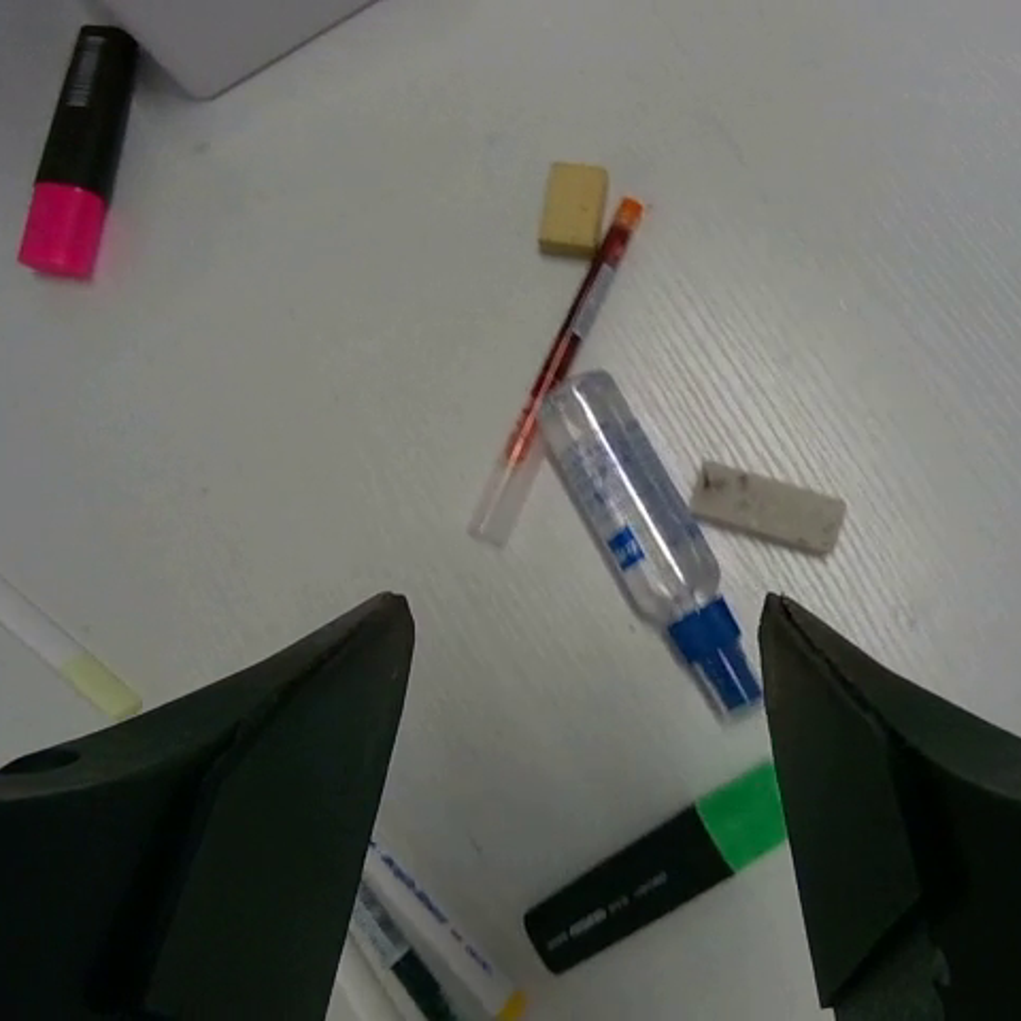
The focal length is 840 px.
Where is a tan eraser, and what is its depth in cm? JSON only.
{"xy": [573, 209], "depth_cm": 31.8}
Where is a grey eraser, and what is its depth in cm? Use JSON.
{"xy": [775, 509], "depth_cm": 30.0}
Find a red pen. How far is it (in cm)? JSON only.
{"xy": [556, 375], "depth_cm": 31.8}
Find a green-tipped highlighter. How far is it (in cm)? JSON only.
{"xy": [662, 868], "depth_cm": 28.4}
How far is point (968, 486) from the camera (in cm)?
30.6
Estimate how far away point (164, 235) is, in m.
0.340
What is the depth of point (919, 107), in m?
0.325
